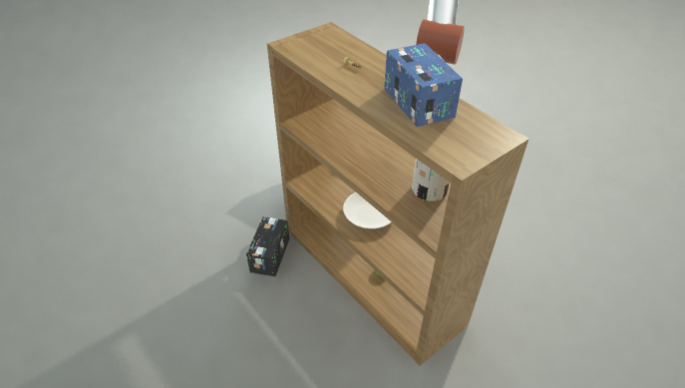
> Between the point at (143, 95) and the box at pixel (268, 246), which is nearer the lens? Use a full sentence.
Between the box at pixel (268, 246) and the point at (143, 95), the one that comes first in depth is the box at pixel (268, 246).
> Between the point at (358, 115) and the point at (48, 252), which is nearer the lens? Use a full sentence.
Between the point at (48, 252) and the point at (358, 115), the one that comes first in depth is the point at (358, 115).
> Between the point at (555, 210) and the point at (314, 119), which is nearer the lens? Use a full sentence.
Between the point at (314, 119) and the point at (555, 210), the one that comes first in depth is the point at (314, 119).
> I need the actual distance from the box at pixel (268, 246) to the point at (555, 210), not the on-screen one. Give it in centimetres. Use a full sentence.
The distance of the box at pixel (268, 246) from the point at (555, 210) is about 81 cm.
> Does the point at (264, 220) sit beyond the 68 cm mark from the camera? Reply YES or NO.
YES.
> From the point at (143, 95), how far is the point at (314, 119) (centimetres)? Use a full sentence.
The direct distance between the point at (143, 95) and the point at (314, 119) works out to 97 cm.
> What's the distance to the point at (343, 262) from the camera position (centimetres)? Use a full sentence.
As far as I can tell, the point at (343, 262) is 125 cm from the camera.
